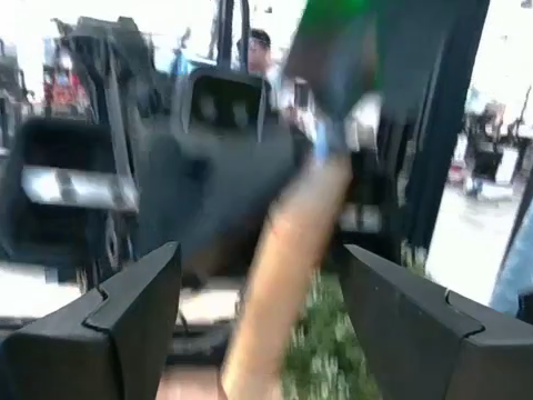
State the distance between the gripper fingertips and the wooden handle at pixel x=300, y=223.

2 centimeters

